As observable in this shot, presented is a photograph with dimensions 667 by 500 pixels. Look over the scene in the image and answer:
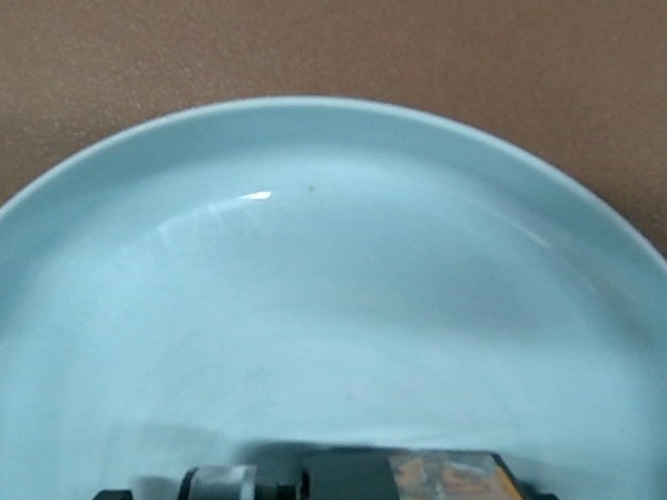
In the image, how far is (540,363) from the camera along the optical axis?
0.136 metres

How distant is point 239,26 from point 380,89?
0.033m

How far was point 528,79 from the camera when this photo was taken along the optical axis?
13.6cm

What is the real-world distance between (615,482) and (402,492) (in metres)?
0.048

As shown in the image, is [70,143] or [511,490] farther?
[70,143]

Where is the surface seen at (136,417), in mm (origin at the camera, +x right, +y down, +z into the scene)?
(-44, 38, 149)

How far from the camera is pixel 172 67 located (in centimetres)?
14.4

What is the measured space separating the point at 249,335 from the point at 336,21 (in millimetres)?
69

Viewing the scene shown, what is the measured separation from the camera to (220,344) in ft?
0.476

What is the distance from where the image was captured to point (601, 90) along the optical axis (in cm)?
13.4

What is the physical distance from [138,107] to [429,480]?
99mm

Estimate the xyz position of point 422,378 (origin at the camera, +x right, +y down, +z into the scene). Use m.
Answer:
(0.019, 0.028, 0.140)

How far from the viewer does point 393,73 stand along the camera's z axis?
5.47 inches

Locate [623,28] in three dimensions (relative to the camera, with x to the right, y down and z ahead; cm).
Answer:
(5.9, -4.5, 13.3)

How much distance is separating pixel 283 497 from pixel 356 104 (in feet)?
0.251

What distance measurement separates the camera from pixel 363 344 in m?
0.141

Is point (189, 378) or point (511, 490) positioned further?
point (189, 378)

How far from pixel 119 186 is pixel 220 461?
2.52 inches

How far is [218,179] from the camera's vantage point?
0.137 m

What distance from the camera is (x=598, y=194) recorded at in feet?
0.447
